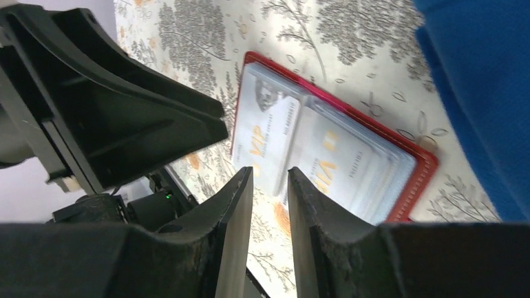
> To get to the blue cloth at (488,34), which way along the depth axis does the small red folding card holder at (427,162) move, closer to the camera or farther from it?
Closer.
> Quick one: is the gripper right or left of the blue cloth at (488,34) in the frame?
Left.
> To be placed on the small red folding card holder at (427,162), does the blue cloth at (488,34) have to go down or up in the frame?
Down.
